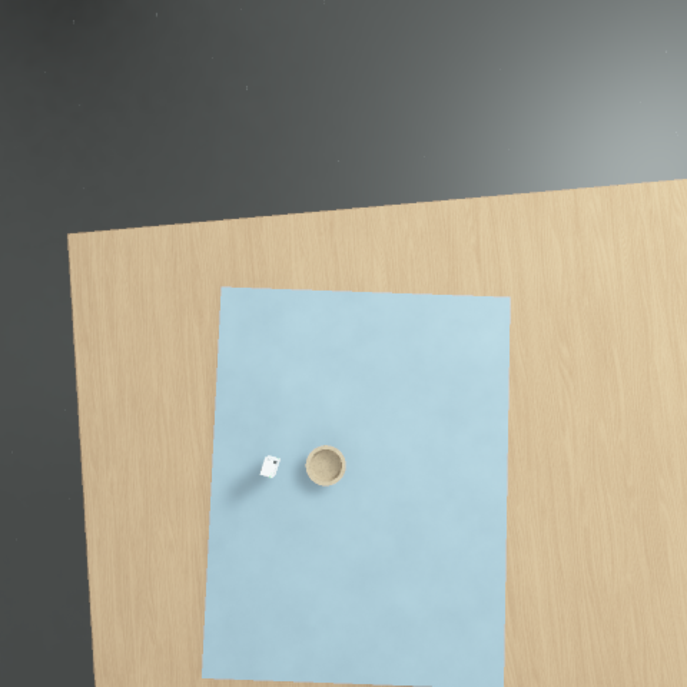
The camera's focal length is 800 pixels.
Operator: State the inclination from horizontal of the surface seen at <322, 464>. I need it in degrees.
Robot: 1
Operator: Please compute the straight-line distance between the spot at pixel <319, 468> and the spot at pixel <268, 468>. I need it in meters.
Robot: 0.079
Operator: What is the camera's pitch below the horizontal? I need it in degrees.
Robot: 85
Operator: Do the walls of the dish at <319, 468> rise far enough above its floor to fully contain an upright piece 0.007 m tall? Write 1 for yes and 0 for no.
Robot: 1
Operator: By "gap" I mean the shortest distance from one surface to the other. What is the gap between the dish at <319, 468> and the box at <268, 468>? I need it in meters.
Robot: 0.034
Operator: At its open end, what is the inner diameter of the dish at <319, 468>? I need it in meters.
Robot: 0.041
